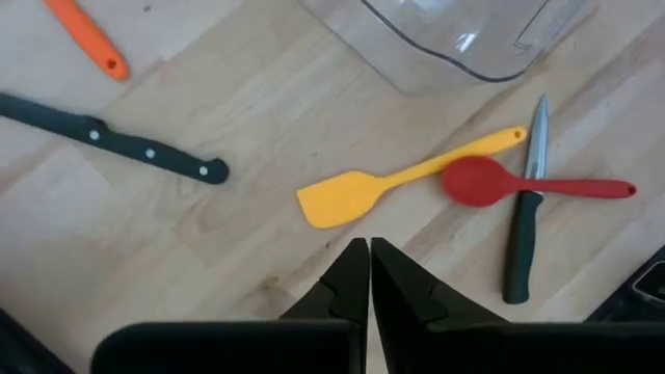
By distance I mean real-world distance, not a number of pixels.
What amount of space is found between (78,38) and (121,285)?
0.605 feet

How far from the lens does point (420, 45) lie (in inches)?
10.88

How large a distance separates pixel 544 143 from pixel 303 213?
221 mm

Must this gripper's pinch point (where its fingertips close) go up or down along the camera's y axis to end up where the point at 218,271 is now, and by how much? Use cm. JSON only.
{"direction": "down", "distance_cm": 4.6}

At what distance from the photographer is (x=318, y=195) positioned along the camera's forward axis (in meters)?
0.273

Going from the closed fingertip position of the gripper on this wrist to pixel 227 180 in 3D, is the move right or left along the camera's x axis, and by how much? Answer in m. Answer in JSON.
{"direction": "left", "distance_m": 0.095}

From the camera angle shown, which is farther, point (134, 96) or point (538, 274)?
point (538, 274)

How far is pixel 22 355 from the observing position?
241 mm

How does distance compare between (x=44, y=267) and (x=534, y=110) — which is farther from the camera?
(x=534, y=110)

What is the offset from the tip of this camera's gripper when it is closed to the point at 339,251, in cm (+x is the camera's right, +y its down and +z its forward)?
(-0.7, 3.2, 17.2)

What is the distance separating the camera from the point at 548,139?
0.300 meters

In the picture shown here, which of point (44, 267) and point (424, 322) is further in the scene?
point (44, 267)

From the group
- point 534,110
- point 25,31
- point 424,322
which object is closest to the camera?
point 424,322

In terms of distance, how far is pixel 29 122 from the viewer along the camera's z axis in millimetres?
238

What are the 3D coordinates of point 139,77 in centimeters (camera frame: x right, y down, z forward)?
(-14.6, -8.5, 25.0)

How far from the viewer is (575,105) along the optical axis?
0.300 meters

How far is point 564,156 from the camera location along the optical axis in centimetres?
30.3

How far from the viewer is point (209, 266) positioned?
268mm

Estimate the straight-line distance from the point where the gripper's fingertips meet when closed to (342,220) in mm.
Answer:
167

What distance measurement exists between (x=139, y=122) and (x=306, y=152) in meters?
0.127

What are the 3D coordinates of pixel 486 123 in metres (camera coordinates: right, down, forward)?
(0.131, -0.058, 0.290)

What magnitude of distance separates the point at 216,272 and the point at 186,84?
148mm

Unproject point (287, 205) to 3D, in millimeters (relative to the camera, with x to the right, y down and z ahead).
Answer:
(-39, 12, 273)

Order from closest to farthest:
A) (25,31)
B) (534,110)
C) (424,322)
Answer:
(424,322) < (25,31) < (534,110)

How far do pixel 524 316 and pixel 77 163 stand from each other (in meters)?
0.398

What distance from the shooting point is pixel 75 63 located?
243mm

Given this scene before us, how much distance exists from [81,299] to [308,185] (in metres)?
0.195
